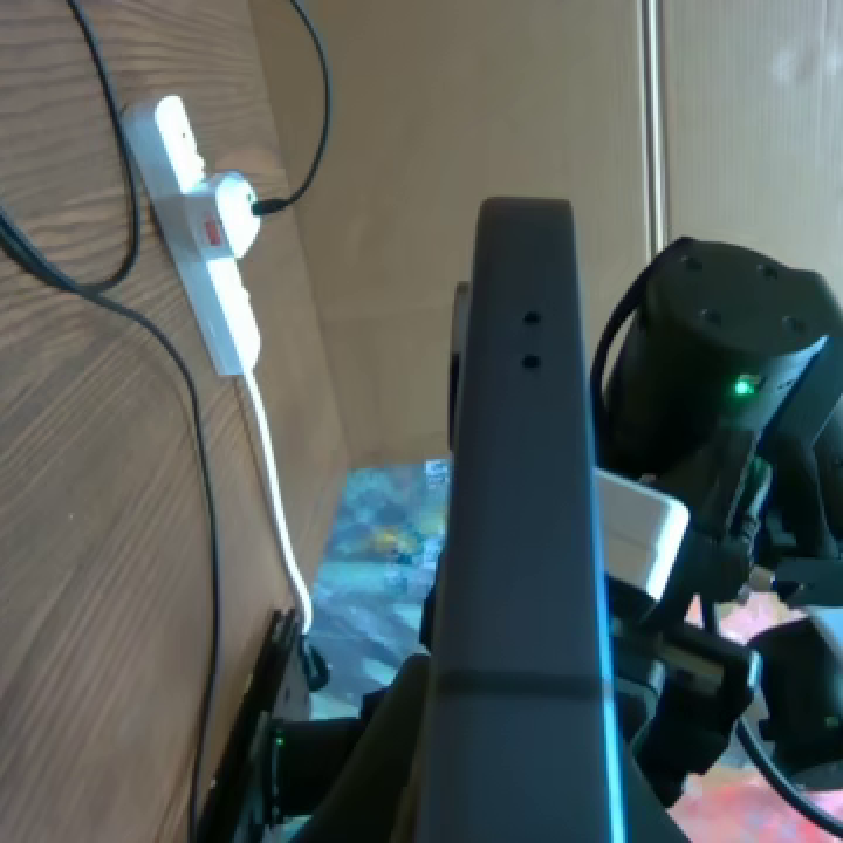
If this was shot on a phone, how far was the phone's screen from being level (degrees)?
84
